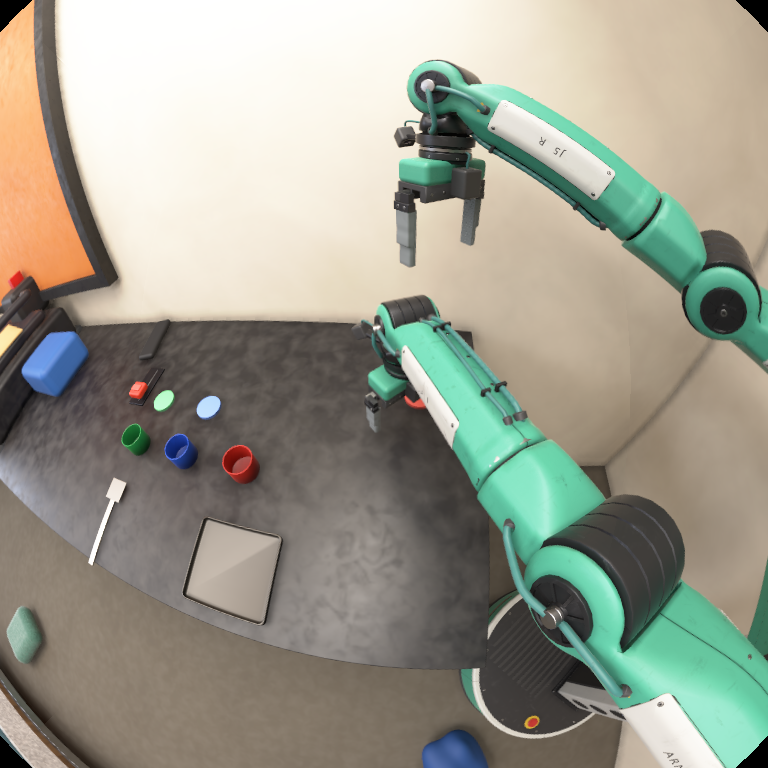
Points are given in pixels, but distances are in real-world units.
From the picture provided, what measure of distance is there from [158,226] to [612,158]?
3.110 feet

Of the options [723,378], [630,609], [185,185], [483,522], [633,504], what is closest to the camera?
[630,609]

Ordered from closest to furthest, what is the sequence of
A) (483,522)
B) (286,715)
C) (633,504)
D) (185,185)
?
(633,504) < (483,522) < (185,185) < (286,715)

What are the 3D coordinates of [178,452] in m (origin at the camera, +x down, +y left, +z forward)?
(0.146, 0.438, 0.559)

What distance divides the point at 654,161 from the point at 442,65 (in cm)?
56.5

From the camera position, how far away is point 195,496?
50.1 cm

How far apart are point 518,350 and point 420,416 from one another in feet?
1.318

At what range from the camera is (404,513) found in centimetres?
49.5

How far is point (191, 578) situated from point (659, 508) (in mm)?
627

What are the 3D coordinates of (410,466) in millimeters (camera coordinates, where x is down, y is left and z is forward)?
(149, -48, 554)

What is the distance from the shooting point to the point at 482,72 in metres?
0.338

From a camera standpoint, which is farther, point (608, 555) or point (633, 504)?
point (633, 504)

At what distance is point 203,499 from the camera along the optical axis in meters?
0.498

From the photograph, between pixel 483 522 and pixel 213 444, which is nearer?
pixel 483 522

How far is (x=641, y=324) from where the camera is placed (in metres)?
0.682

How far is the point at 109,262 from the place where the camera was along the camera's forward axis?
675 mm

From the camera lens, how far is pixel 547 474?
196 millimetres

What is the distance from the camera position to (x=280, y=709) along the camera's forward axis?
0.652m

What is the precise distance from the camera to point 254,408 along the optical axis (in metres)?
0.641

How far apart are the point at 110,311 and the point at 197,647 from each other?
1.361m

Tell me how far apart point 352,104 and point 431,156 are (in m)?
0.316

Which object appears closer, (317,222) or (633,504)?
(633,504)

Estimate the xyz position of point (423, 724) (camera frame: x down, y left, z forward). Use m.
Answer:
(1.205, -0.140, 0.630)
